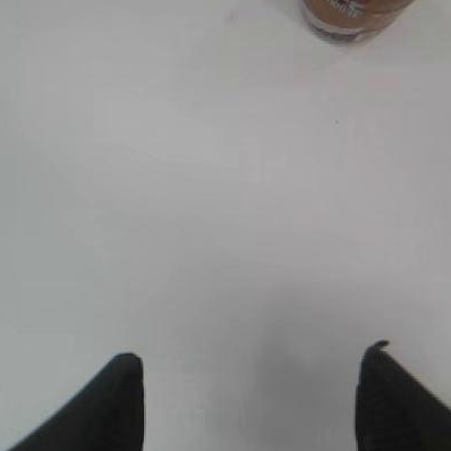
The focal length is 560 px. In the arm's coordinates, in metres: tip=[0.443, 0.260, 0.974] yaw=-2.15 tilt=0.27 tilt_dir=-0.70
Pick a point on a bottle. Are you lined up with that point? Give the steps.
Bottle: pixel (343, 15)
Spot straight below the gripper: (233, 263)
Offset right in the picture ≈ 0.052 m
Offset up in the picture ≈ 0.129 m
Picture right, in the arm's axes = (cos(yaw), sin(yaw)) = (cos(-2.15), sin(-2.15)) = (-0.547, -0.837)
Picture up, in the arm's axes = (-sin(yaw), cos(yaw)) = (0.837, -0.547)
Move = offset right · picture right + offset up · picture up = 0.052 · (-0.547, -0.837) + 0.129 · (0.837, -0.547) = (0.080, -0.114) m
New position = tip + move = (0.443, 0.260) + (0.080, -0.114) = (0.523, 0.146) m
Length of the move = √(0.080² + (-0.114)²) = 0.139 m
Lined up (within 0.02 m)? 0.139 ≥ 0.02, so no
